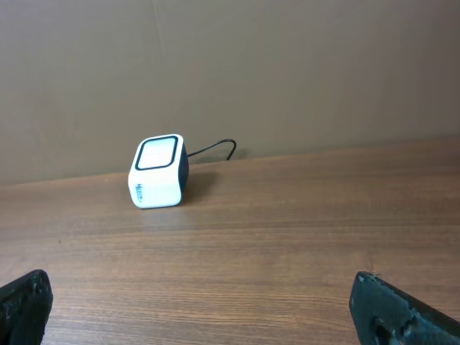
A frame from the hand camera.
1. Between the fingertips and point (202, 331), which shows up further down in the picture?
Point (202, 331)
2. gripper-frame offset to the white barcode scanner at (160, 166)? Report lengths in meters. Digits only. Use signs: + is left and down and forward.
0.071, 0.138, 0.408
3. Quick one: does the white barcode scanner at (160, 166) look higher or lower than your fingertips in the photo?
Higher
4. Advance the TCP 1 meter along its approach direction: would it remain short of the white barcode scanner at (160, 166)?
No
